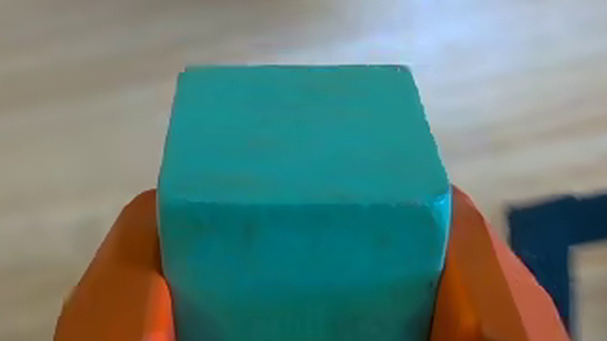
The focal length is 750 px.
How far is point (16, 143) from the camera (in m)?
0.223
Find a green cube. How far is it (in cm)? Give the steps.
Pixel: (299, 223)
Edges: (158, 230), (450, 230)
Size in pixels = 450 - 158 = 292 px
Physical size ~ 4.0 cm
Distance = focal length * physical size / size in pixels = 750 * 4.0 / 292 = 10.3 cm
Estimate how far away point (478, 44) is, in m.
0.205
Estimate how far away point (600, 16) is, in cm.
20.0
